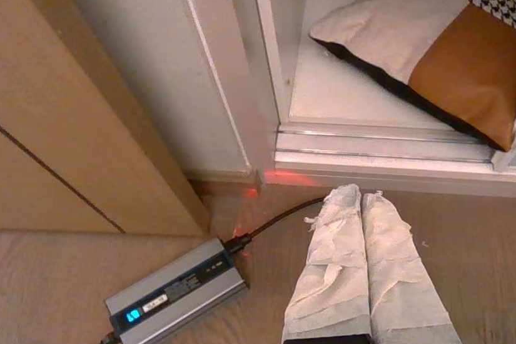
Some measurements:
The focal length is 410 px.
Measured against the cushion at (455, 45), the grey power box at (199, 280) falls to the left in the image.
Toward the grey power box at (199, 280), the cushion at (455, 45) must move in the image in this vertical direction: down.
